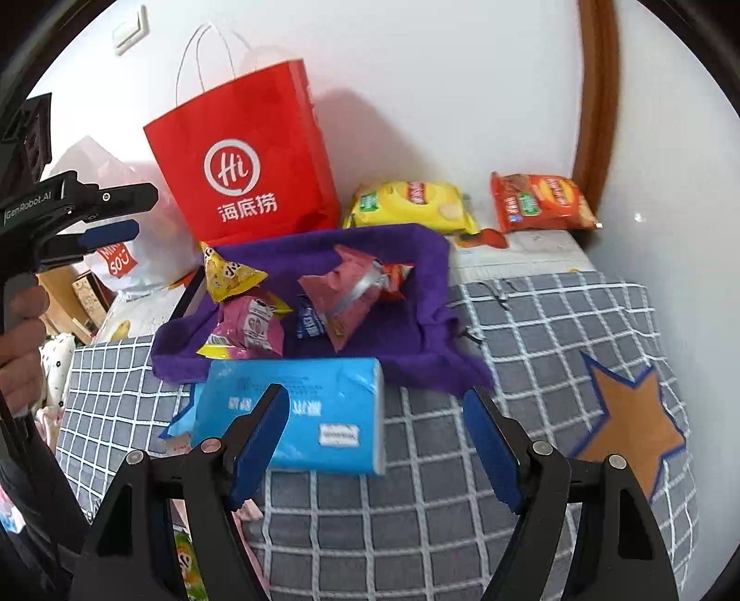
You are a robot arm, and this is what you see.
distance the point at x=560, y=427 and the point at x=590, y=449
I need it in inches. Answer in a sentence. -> That's roughly 1.6 inches.
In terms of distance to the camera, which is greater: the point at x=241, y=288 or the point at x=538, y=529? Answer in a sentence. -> The more distant is the point at x=241, y=288.
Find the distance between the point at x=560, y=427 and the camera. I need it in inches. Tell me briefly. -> Estimated at 7.9 inches.
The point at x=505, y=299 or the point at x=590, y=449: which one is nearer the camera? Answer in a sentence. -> The point at x=590, y=449 is closest.
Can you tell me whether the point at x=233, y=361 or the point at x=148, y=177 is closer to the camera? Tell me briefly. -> The point at x=233, y=361, by the look of it.
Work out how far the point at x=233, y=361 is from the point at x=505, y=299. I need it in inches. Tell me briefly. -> Roughly 11.2 inches in a straight line.
